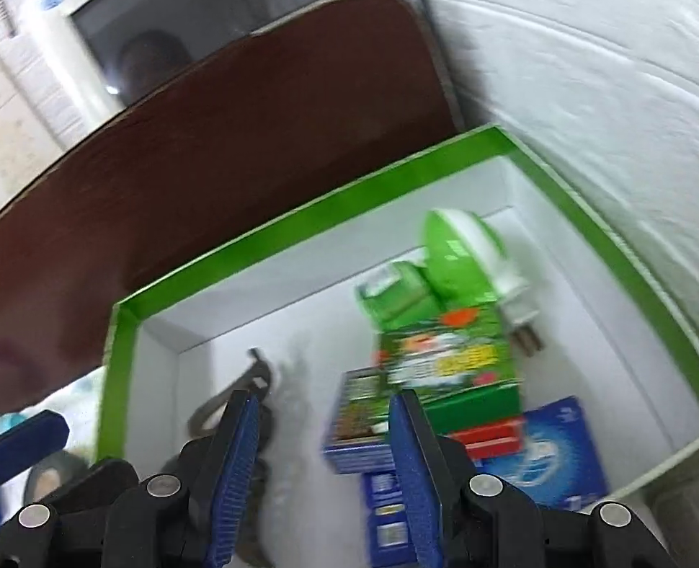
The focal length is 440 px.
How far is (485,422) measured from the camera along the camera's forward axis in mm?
161

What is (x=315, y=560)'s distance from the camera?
185 mm

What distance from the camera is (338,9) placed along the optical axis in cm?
20.1

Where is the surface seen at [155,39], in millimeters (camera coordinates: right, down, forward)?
(-116, -150, 223)

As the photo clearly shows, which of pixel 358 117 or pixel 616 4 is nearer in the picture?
pixel 616 4

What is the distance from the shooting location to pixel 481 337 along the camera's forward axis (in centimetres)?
18.1

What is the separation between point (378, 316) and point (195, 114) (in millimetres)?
145

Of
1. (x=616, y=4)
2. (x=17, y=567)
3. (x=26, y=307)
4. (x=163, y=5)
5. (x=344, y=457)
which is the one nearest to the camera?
(x=17, y=567)

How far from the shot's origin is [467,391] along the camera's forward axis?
156 mm

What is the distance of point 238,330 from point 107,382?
0.102 metres

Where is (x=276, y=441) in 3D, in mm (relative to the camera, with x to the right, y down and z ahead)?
(-40, 89, 237)

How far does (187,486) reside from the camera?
0.077 m

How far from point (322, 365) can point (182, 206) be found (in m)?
0.127

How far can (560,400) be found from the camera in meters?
0.176

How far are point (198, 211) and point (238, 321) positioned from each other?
0.278 feet

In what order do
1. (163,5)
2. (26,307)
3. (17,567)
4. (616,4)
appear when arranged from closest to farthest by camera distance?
(17,567)
(616,4)
(163,5)
(26,307)

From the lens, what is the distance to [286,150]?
0.246 m

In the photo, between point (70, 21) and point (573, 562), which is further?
point (70, 21)

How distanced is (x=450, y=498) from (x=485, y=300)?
13.9 centimetres

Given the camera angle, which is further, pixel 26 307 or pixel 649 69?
pixel 26 307

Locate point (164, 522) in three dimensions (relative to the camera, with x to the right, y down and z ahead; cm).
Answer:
(-3.3, 4.3, 6.7)

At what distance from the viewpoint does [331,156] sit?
0.840 ft

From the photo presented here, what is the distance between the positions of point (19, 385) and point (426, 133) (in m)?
0.382
